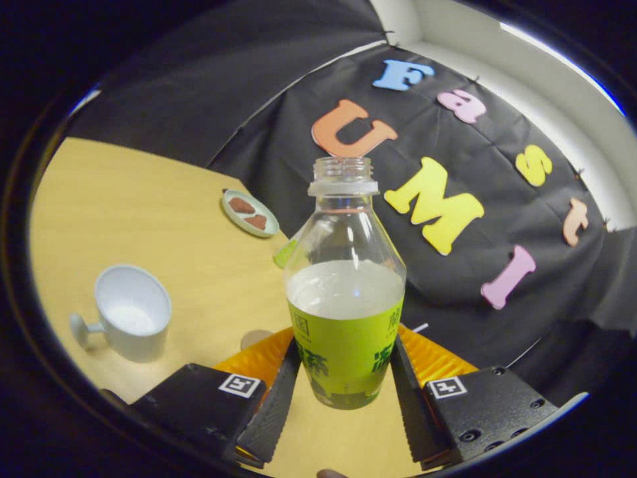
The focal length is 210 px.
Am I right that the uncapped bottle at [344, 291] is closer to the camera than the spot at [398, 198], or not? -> Yes.
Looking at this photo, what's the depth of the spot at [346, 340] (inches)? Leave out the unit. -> 3.4
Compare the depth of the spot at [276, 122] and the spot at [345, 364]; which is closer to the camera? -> spot at [345, 364]
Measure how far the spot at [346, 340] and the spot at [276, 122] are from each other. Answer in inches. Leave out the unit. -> 40.1
